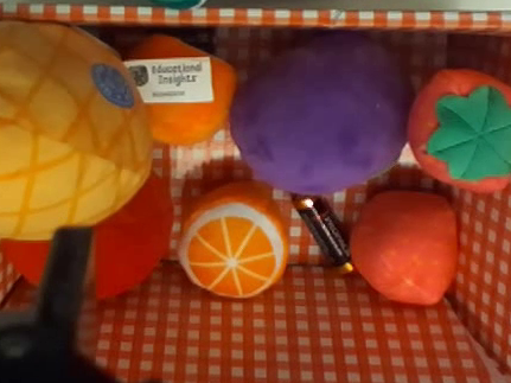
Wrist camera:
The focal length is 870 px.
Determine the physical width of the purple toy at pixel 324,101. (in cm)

Around 7.9 centimeters, I'd say.

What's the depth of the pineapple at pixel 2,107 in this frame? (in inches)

About 11.9 inches from the camera.

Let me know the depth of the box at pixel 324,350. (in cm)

The box at pixel 324,350 sits about 41.6 centimeters away.

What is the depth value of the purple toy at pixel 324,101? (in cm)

37.3 centimeters or so.

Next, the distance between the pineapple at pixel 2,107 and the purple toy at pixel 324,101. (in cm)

14.4 centimeters

